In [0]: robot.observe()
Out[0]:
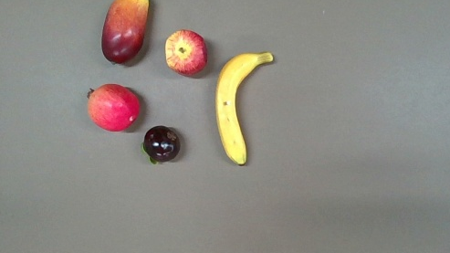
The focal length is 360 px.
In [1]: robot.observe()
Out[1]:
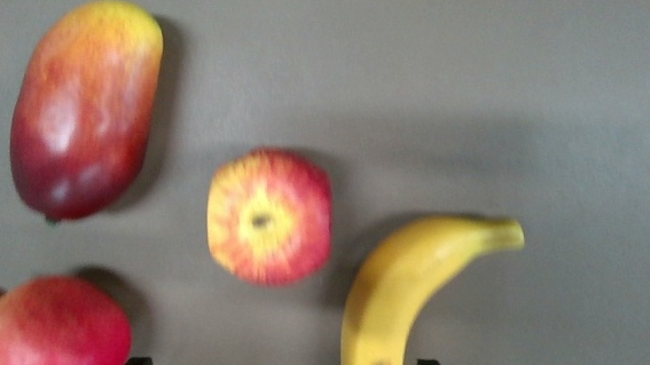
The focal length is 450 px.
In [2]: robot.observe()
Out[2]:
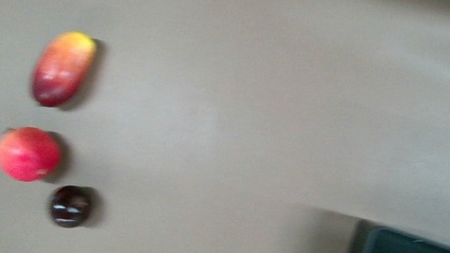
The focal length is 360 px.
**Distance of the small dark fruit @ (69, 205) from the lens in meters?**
0.492

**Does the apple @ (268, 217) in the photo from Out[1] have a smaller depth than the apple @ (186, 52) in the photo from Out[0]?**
yes

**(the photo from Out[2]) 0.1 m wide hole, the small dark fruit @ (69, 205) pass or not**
yes

